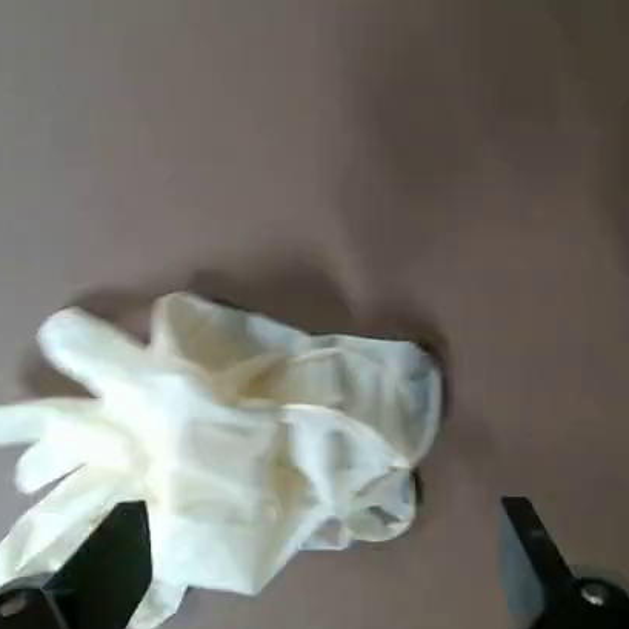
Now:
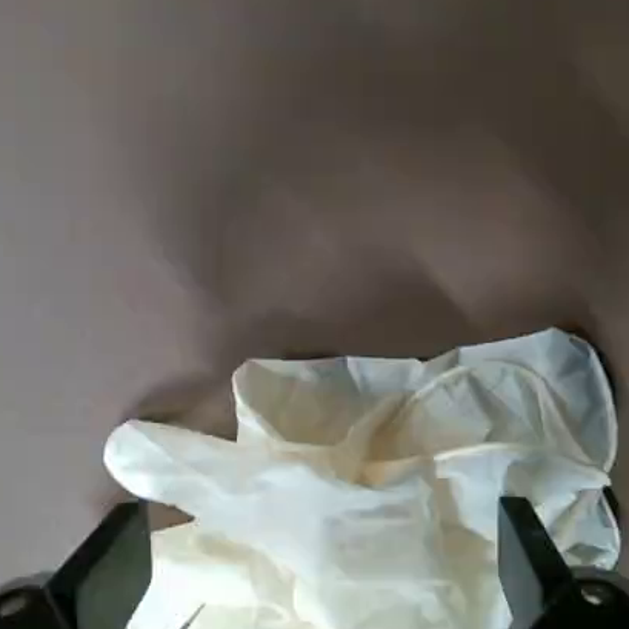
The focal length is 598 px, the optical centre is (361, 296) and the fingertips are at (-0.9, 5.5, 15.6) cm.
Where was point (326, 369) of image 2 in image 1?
[233, 317]
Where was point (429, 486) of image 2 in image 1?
[274, 423]
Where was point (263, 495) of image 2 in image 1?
[150, 392]
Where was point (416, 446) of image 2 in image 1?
[281, 394]
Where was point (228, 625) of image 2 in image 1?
[102, 477]
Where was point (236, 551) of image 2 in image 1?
[121, 428]
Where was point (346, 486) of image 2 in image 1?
[214, 403]
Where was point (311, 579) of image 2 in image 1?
[166, 461]
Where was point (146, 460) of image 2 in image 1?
[78, 340]
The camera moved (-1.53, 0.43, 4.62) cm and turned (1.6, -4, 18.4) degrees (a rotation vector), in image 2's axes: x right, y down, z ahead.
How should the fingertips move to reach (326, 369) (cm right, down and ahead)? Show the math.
In image 1: (233, 317)
Lens distortion: small
Without the rotation = (233, 317) rotated by (-1.6, 4, -18.4) degrees = (291, 365)
Shift in x = 291 - 326 = -35 px
Pixels from centre = 291 - 361 = -70 px
Depth = (focal length * move right - pixels from centre * move ahead) / shift = (598 * (-1.53) - (-70) * 4.62) / (-35) = (-914.94 - (-323.4)) / (-35) = -591.54 / (-35) = 16.9 cm
Right of the camera = (x - centre x) * depth / focal length = (326 - 361) * 16.9 / 598 = -1.0 cm
Down from the camera = (y - centre y) * depth / focal length = (369 - 296) * 16.9 / 598 = 2.1 cm
From the fingertips = (right, down, depth) - fingertips = (-1.0, 2.1, 16.9) - (-0.9, 5.5, 15.6) = (-0.1, -3.4, 1.3) cm
Would closing now pinch that exact spot? no
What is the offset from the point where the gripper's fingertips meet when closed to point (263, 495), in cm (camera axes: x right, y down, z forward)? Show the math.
In image 1: (150, 392)
Lens distortion: small
Without the rotation = (150, 392) rotated by (-1.6, 4, -18.4) degrees = (237, 461)
Shift in y = 461 - 495 = -34 px
Pixels from centre = 461 - 296 = 165 px
Depth = (focal length * move down - pixels from centre * move ahead) / shift = (598 * 0.43 - 165 * 4.62) / (-34) = (257.14 - 762.3) / (-34) = -505.16 / (-34) = 14.9 cm
Right of the camera = (x - centre x) * depth / focal length = (263 - 361) * 14.9 / 598 = -2.4 cm
Down from the camera = (y - centre y) * depth / focal length = (495 - 296) * 14.9 / 598 = 5.0 cm
From the fingertips = (right, down, depth) - fingertips = (-2.4, 5.0, 14.9) - (-0.9, 5.5, 15.6) = (-1.5, -0.5, -0.7) cm
Would closing now pinch that exact spot? yes
